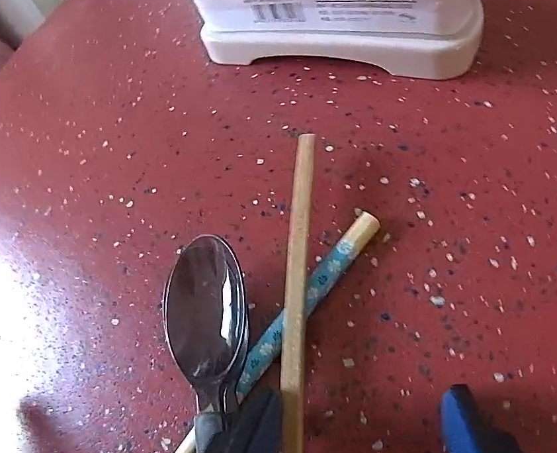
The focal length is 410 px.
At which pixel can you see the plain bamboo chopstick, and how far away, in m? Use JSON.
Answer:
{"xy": [294, 372], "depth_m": 0.118}

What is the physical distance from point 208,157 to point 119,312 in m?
0.080

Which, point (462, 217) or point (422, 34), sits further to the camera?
point (422, 34)

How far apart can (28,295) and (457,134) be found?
0.736ft

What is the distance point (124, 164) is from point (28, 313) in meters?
0.093

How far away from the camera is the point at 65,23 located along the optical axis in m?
0.397

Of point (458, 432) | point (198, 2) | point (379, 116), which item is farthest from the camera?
point (198, 2)

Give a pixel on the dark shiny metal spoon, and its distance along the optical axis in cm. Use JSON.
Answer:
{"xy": [208, 306], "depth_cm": 13.2}

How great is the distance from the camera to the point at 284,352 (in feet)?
0.400

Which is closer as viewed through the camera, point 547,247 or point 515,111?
point 547,247

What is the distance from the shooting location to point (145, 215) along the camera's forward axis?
18.4 cm

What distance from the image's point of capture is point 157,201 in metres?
0.186

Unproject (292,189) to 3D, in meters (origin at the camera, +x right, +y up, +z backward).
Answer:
(0.005, 0.015, -0.165)

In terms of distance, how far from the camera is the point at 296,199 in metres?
0.147

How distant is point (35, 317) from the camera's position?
180 millimetres

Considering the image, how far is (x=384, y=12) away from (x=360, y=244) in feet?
0.344

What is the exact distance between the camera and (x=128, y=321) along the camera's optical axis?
15.9 centimetres

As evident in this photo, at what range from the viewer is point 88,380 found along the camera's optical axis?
15.2 cm

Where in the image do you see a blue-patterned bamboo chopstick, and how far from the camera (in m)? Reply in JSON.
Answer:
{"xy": [326, 273], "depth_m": 0.136}

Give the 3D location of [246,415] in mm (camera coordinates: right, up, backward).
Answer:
(-10, -47, -96)
